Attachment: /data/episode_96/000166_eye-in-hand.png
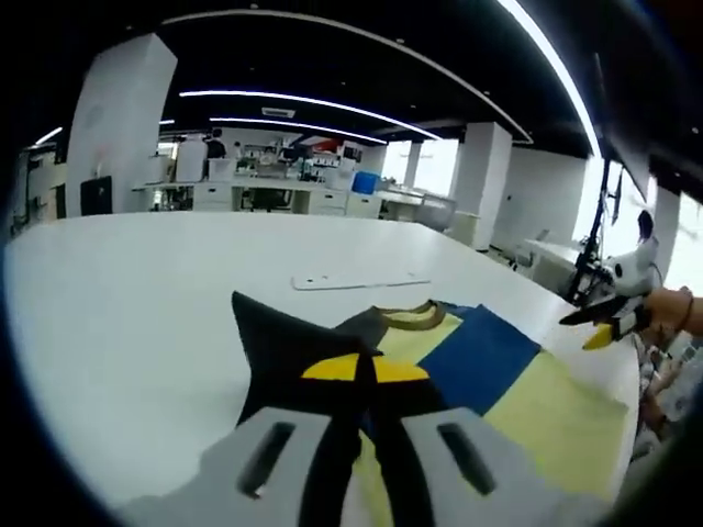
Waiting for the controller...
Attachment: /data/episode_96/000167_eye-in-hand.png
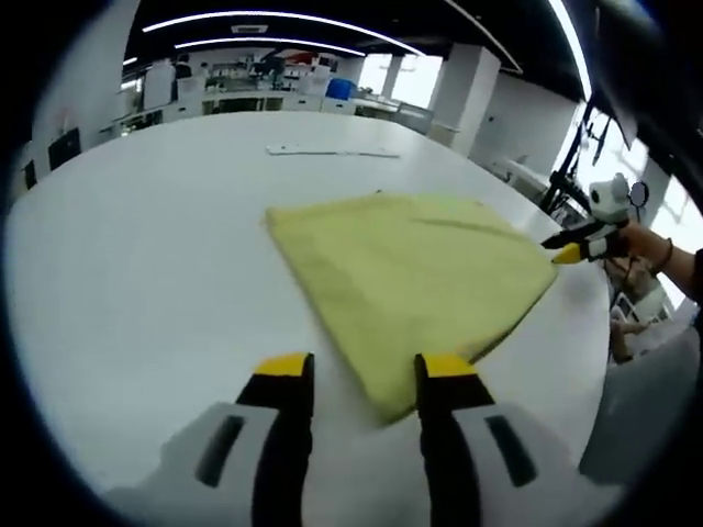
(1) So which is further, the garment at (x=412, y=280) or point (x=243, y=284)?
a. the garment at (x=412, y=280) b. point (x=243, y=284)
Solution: a. the garment at (x=412, y=280)
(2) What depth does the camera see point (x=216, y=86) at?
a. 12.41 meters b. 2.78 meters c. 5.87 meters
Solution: b. 2.78 meters
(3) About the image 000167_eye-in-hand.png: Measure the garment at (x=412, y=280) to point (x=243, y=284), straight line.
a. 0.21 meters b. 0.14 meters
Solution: b. 0.14 meters
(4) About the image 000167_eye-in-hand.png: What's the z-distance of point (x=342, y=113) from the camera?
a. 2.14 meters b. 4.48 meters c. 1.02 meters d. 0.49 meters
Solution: a. 2.14 meters
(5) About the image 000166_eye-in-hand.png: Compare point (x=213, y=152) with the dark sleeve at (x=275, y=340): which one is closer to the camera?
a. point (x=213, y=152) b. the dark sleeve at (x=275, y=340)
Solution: b. the dark sleeve at (x=275, y=340)
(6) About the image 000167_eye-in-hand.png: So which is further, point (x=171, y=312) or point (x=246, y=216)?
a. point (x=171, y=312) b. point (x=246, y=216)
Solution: b. point (x=246, y=216)
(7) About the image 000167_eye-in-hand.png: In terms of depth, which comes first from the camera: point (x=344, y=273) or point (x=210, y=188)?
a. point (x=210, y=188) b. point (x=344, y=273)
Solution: b. point (x=344, y=273)
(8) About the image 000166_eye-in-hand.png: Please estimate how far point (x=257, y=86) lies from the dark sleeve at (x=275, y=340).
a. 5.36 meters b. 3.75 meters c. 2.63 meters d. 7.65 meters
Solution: a. 5.36 meters
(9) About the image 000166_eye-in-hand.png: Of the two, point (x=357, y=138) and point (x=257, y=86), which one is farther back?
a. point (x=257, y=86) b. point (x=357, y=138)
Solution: b. point (x=357, y=138)
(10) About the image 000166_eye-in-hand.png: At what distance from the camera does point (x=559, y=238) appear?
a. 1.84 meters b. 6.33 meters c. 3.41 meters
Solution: c. 3.41 meters
